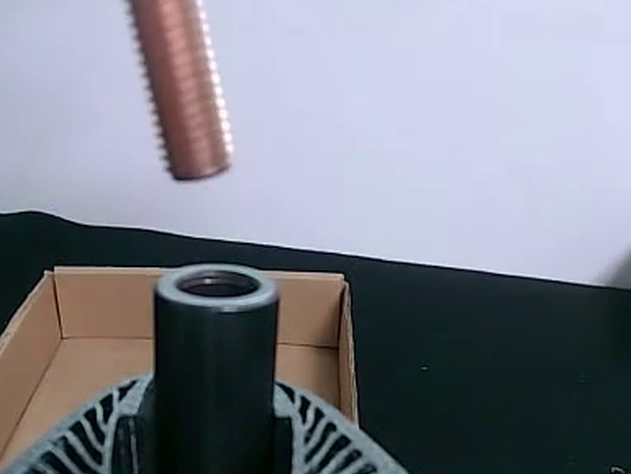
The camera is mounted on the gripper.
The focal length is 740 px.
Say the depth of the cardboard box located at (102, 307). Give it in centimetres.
37.5 centimetres
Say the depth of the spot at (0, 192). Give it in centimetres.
48.5 centimetres
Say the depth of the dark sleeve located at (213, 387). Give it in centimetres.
11.0 centimetres
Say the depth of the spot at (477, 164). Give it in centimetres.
42.8 centimetres
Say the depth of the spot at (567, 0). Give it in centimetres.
38.9 centimetres
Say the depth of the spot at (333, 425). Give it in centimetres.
11.5 centimetres
